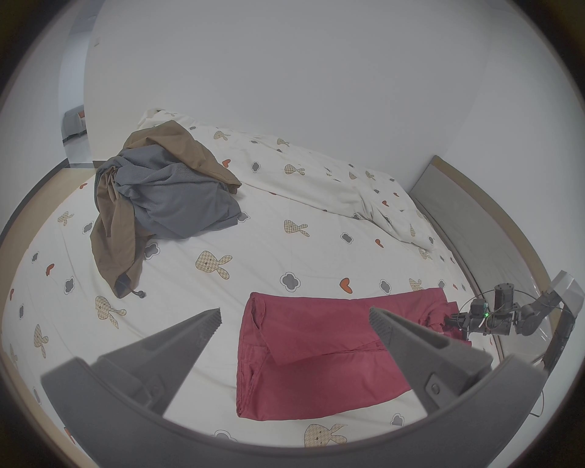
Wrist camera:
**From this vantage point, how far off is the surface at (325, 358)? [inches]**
Approximately 9.1 in.

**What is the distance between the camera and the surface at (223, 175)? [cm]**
Approximately 39.7 cm.

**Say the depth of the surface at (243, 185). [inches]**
Approximately 22.2 in.

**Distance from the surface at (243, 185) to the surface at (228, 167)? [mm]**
Approximately 139 mm.

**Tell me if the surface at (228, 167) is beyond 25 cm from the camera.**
Yep.

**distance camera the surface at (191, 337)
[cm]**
Approximately 6.2 cm.

